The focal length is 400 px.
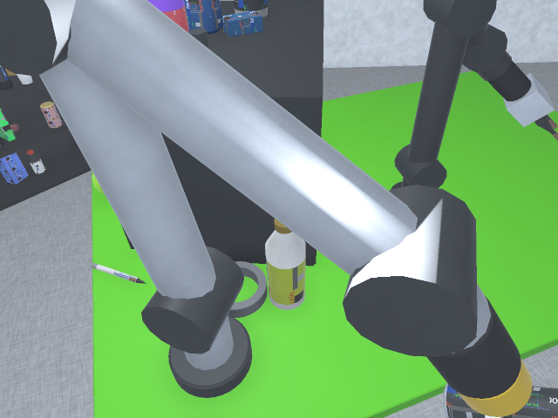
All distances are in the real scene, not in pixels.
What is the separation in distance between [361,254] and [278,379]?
1.237 feet

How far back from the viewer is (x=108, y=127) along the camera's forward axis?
328mm

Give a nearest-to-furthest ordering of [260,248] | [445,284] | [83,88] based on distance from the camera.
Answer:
[445,284] < [83,88] < [260,248]

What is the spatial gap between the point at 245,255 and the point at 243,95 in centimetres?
50.0

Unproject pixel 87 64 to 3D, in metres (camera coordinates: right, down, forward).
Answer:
(-0.133, -0.101, 0.278)

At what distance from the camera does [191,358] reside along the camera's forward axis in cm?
55.6

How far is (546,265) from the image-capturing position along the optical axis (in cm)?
73.4

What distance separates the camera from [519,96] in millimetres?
742

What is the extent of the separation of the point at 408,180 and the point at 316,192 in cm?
55.4

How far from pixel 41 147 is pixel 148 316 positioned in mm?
2238

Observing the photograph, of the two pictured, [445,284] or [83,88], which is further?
[83,88]

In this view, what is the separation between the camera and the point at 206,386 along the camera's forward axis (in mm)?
553

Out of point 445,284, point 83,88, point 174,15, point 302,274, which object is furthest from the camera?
point 302,274

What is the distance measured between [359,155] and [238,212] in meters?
0.460

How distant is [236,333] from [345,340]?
0.172 meters

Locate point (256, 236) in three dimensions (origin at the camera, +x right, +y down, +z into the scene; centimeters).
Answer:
(-3.9, 4.9, 71.2)

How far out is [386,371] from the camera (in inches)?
23.42

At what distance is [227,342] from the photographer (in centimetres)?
56.2

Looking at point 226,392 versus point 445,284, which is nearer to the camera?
point 445,284

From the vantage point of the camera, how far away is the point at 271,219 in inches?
26.78

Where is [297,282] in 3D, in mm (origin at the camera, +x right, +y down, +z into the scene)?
(30, 118, 641)

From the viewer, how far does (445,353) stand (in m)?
0.299

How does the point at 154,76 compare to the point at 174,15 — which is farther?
the point at 174,15
